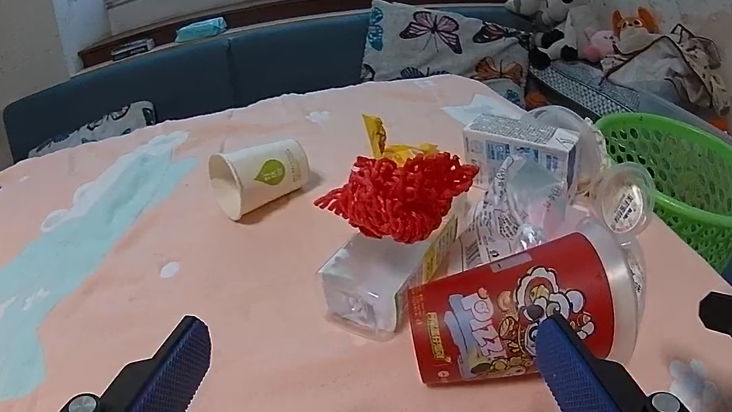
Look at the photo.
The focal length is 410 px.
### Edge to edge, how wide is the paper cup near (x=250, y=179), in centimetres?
~5.4 cm.

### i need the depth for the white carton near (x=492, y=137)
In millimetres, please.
~359 mm.

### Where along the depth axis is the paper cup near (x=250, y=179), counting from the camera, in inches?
~14.1 in.

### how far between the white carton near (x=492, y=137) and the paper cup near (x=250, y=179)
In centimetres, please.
~22.0 cm.

